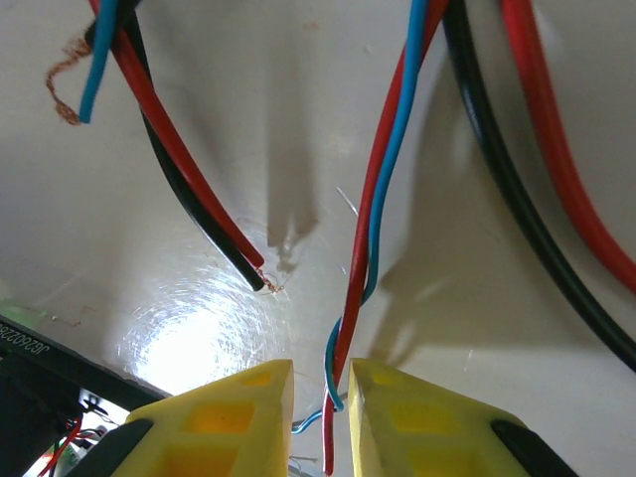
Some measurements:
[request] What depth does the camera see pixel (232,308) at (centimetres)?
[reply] ~10.9 centimetres
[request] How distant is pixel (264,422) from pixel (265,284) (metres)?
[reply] ~0.039 metres
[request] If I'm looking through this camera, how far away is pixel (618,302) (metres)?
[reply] ~0.064 metres
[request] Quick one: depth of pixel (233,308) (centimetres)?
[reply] ~10.9 centimetres
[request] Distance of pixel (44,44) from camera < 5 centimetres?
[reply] no
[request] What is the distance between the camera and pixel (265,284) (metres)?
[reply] ~0.098 metres
